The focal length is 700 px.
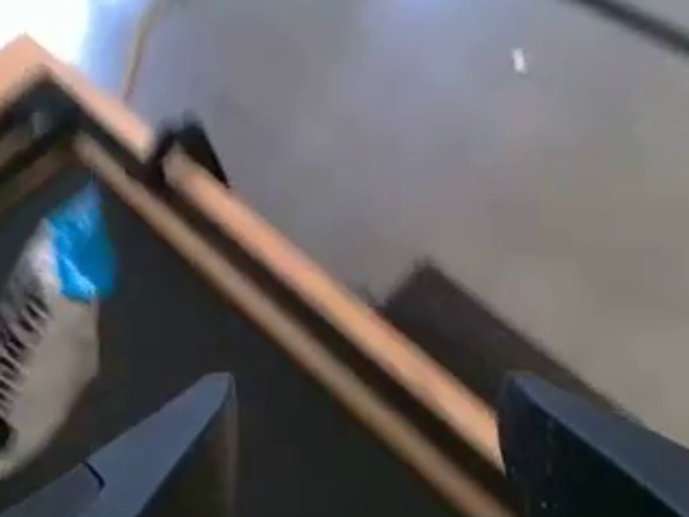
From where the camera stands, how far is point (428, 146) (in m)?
1.700

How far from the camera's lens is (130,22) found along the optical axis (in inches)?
80.71

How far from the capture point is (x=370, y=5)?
6.469ft

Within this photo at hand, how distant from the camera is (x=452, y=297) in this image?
90.5cm

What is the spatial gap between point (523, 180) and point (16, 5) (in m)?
1.648

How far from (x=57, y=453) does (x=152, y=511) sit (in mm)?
488

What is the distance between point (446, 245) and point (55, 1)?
1.480m

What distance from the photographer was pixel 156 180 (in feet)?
1.959

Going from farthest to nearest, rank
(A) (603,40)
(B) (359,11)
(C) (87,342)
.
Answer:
(B) (359,11), (A) (603,40), (C) (87,342)

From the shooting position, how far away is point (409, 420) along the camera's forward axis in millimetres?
481

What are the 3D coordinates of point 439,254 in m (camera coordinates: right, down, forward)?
(0.206, -0.009, 1.546)

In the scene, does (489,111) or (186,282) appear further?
(489,111)

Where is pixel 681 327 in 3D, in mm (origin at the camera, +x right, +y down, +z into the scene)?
(662, 137, 1401)

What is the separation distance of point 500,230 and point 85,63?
1.266 meters

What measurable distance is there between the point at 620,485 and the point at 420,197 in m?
1.568

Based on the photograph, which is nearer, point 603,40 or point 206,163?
point 206,163

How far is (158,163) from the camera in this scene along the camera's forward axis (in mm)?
593

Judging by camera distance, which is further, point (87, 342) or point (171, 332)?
point (171, 332)

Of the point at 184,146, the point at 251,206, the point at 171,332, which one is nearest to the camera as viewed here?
the point at 171,332

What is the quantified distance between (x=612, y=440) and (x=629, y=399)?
1.378 metres

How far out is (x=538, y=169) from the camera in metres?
1.631

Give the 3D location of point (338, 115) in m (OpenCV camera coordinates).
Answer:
(-0.019, -0.359, 1.780)

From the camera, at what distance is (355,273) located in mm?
1542
